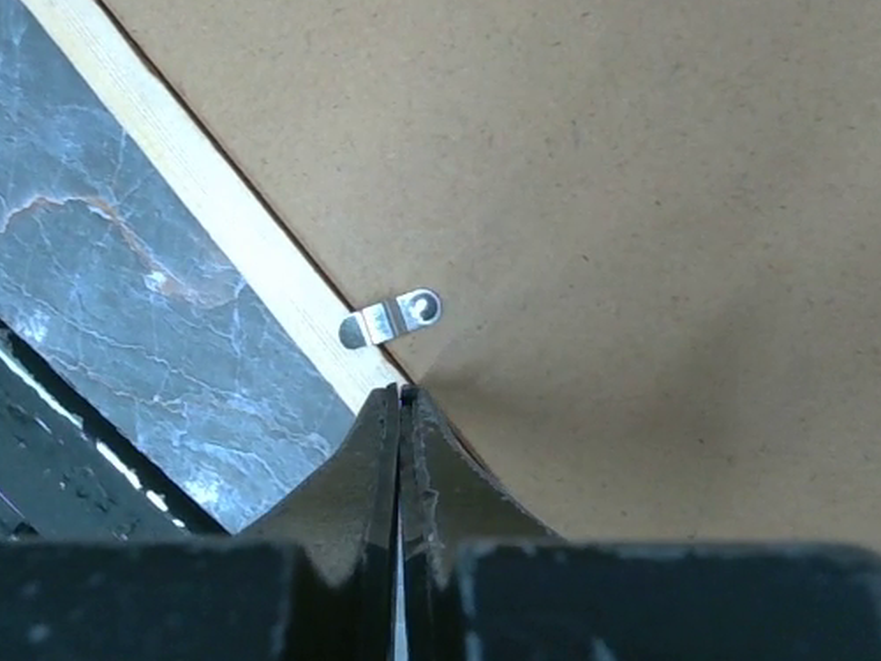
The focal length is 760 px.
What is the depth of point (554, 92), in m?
0.151
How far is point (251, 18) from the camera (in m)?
0.166
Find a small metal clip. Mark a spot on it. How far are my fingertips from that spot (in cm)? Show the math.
Where the fingertips would meet: at (400, 404), depth ≈ 15.0 cm
Small metal clip: at (404, 314), depth ≈ 16.8 cm
Ahead = object depth - fingertip depth = 16.8 - 15.0 = 1.8 cm
Right of the fingertips ≈ 0.1 cm
Down from the fingertips ≈ -1.8 cm
Straight-line distance = √(ahead² + right² + down²) = √(1.8² + 0.1² + (-1.8)²) = 2.5 cm
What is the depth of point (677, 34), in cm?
14.2
